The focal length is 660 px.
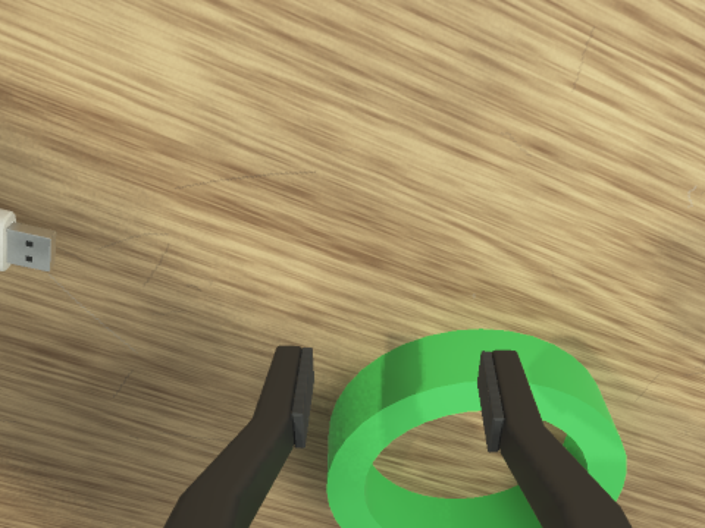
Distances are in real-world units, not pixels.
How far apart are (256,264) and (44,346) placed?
7.9cm

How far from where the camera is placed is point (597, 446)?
0.211m

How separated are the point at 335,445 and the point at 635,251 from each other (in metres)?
0.113

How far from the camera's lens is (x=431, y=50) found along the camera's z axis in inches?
6.45

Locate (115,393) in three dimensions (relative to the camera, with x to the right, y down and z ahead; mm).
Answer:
(-83, 45, 230)

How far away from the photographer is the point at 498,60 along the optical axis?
165 millimetres

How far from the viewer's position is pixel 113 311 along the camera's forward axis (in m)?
0.210

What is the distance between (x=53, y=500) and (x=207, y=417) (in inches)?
3.21

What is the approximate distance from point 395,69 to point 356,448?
11.8 centimetres

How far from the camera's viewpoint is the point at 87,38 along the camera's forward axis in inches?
6.40

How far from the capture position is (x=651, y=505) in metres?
0.267

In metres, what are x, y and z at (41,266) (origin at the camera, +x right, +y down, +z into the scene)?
(-0.090, 0.001, 0.192)

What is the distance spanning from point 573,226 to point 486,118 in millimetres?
45

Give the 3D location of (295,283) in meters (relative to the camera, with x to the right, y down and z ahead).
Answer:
(-0.018, 0.006, 0.204)

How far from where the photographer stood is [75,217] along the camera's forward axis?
0.626ft

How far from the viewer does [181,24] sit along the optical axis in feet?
0.527

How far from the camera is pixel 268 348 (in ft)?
0.718
